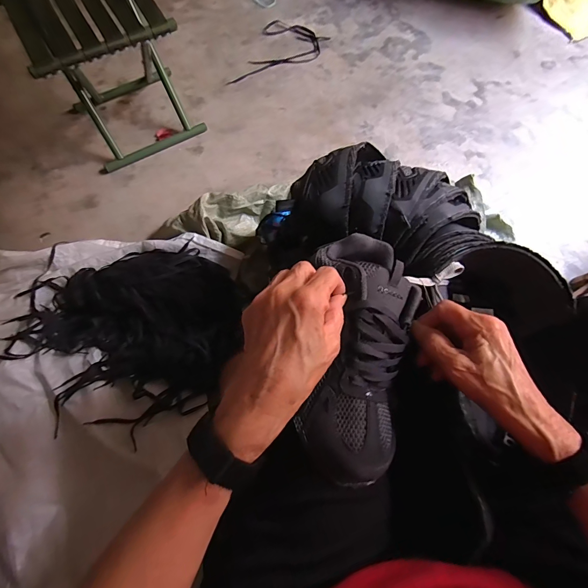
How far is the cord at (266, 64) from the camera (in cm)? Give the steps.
Edge pixels: (226, 83), (318, 56)
Real size ≈ 31.4 cm
Size in the image = √((318 − 226)² + (83 − 56)²) = 96 px
Focal length ≈ 330 px
Distance = focal length × real size / size in the image = 330 × 31.4 / 96 = 107.9 cm
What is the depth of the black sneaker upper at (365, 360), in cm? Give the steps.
Edge pixels: (371, 237), (344, 485)
Real size ≈ 23.7 cm
Size in the image = √((371 − 344)² + (485 − 237)²) = 249 px
Distance = focal length × real size / size in the image = 330 × 23.7 / 249 = 31.4 cm
